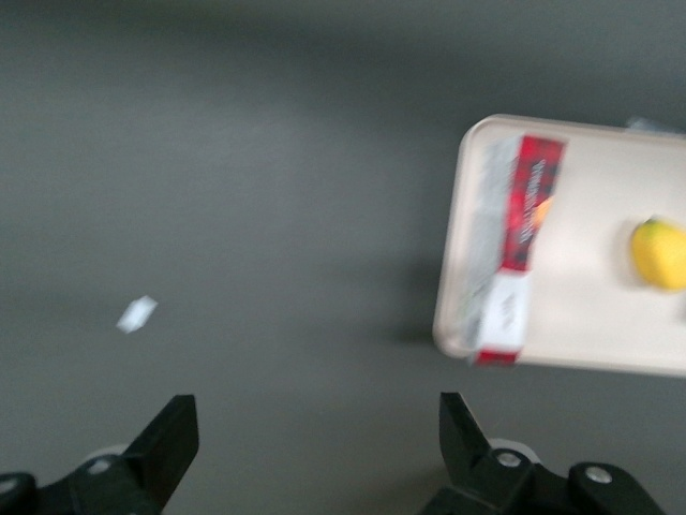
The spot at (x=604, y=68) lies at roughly 44.0 centimetres from the camera.
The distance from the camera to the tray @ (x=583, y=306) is 48.6 centimetres.
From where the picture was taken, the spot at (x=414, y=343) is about 49.1 centimetres away.
